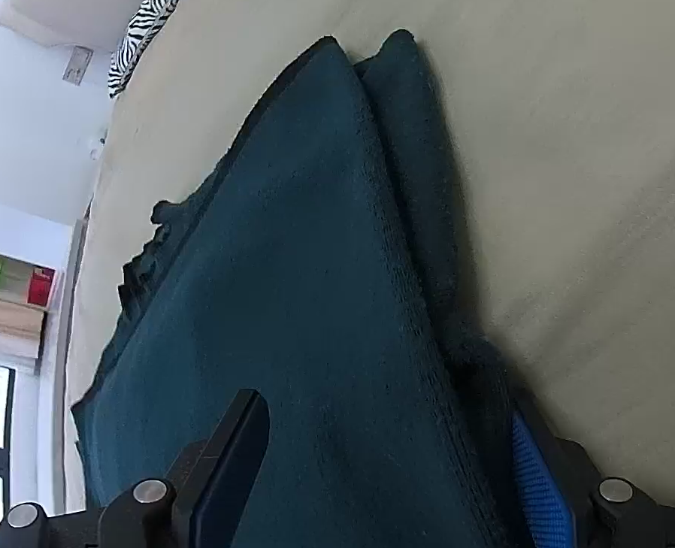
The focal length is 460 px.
* **depth at the spot at pixel (x=273, y=240) (millimeters):** 182
* **z offset the spot at pixel (x=436, y=119) from the spot at pixel (x=500, y=300) (millimeters):** 33
* **range to the spot at pixel (x=606, y=127) (millimeters):** 89
* **d(the spot at pixel (x=566, y=271), the spot at pixel (x=436, y=119)) (millimeters):** 70
* **point-to-point distance the spot at pixel (x=606, y=127)–the spot at pixel (x=500, y=300) (millimeters):** 49
* **direct distance the spot at pixel (x=0, y=147)–the spot at pixel (x=615, y=358) (millimeters):** 2375
